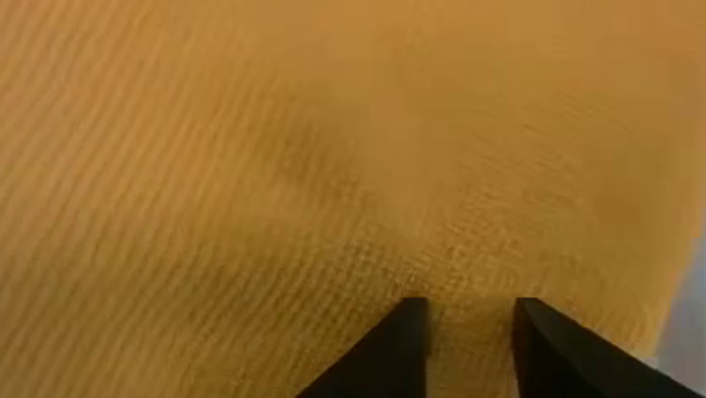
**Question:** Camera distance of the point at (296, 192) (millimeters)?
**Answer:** Around 110 mm.

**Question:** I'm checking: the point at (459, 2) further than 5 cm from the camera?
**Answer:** yes

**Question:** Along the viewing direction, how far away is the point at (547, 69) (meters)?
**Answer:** It's about 0.123 m away.

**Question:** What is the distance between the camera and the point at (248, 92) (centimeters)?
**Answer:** 11.1 cm or so.

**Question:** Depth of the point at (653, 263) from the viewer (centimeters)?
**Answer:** 12.5 cm or so.

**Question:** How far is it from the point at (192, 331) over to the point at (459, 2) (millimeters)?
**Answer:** It's about 80 mm.

